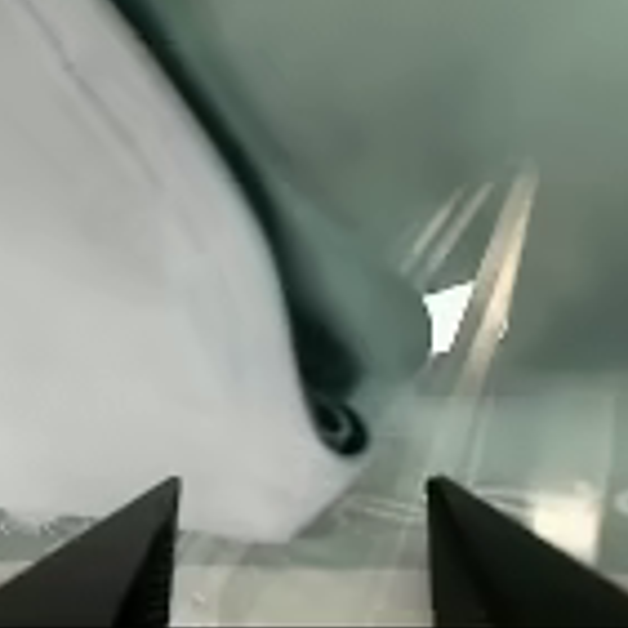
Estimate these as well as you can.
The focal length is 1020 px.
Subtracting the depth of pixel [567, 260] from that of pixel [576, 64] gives -25 mm.
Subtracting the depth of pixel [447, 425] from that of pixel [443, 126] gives -54 mm.
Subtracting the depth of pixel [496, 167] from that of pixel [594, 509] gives 50 mm.
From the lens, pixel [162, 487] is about 186 mm away.
